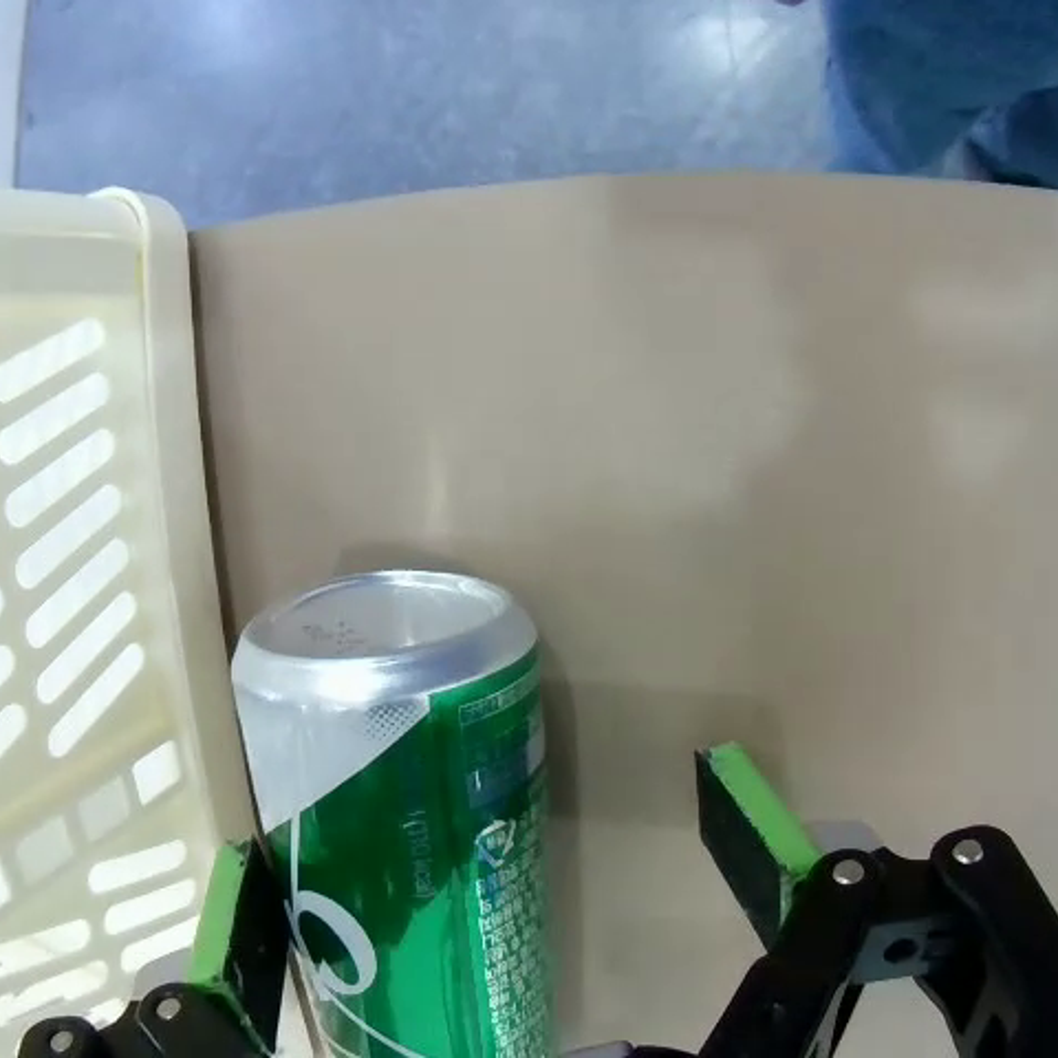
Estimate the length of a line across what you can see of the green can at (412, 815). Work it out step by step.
Real span ≈ 4.3 cm
Edges: (262, 819), (546, 812)
Span in pixels = √((546 - 262)² + (819 - 812)²) = 284 px
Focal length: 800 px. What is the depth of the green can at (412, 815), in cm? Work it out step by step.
Distance = focal length × real span / span in pixels = 800 × 4.3 / 284 = 12.1 cm
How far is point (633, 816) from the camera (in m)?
0.149
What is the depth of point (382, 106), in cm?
99.1
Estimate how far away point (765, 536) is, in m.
0.129
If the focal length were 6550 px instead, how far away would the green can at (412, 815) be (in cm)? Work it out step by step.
Distance = focal length × real span / span in pixels = 6550 × 4.3 / 284 = 99.2 cm
